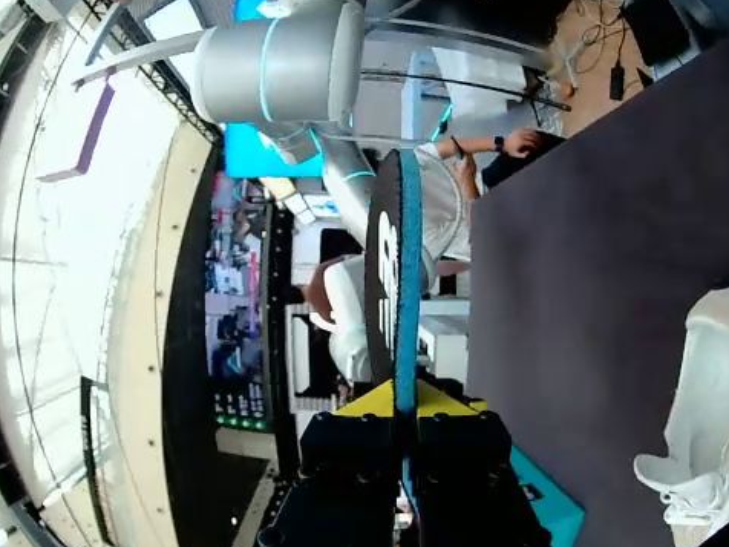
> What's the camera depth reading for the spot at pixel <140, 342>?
The spot at pixel <140, 342> sits about 4.99 m away.
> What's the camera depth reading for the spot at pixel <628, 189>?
The spot at pixel <628, 189> sits about 0.32 m away.
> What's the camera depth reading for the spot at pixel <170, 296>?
The spot at pixel <170, 296> sits about 5.35 m away.
